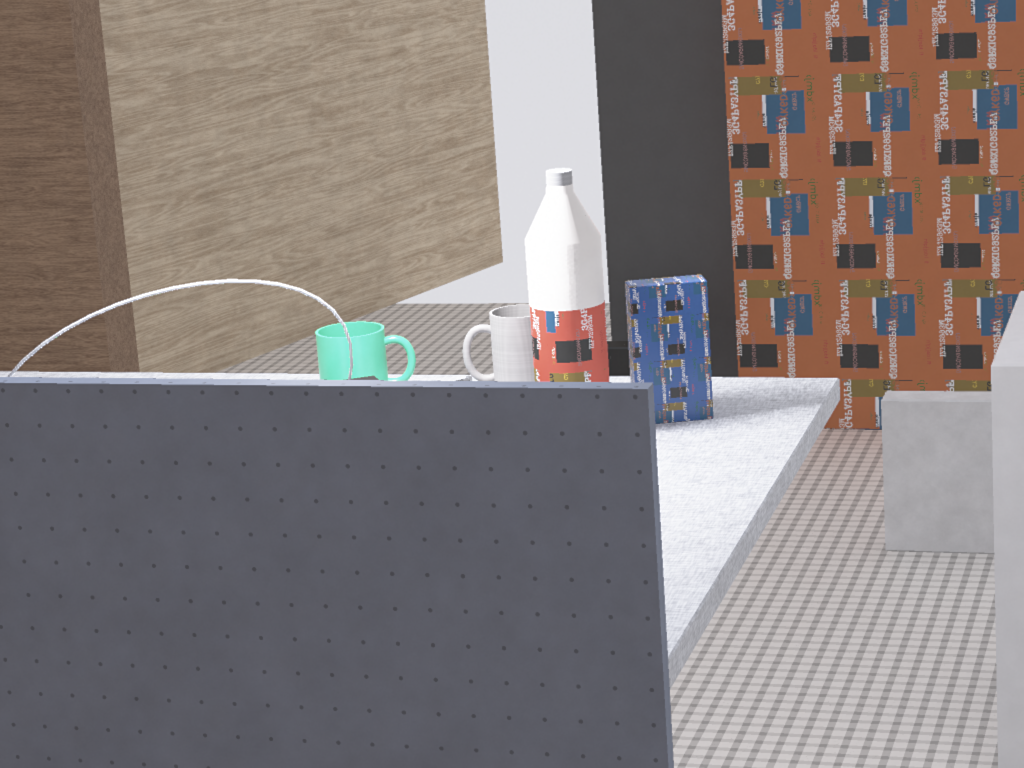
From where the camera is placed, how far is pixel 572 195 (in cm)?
277.3

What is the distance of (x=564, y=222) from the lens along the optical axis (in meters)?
2.76

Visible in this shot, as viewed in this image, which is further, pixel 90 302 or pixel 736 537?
pixel 90 302

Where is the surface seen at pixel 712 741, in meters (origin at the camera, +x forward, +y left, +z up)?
(4.242, -0.353, -0.630)

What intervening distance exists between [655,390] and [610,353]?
10.242ft

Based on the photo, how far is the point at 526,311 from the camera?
3.03 m

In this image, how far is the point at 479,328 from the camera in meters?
3.00

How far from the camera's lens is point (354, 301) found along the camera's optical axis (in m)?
7.68

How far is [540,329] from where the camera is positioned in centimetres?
279.4

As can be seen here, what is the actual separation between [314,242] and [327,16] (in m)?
0.70

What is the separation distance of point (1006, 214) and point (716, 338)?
33.08 inches

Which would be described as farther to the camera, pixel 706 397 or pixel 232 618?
pixel 706 397

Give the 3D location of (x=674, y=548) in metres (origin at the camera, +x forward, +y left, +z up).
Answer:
(2.407, -0.163, -0.165)

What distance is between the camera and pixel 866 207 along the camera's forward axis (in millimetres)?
5921

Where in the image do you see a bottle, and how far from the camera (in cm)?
[566,288], 276.7 cm

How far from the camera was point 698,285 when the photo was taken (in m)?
2.82

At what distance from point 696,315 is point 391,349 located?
4466 mm

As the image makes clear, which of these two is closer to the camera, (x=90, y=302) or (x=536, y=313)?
(x=536, y=313)
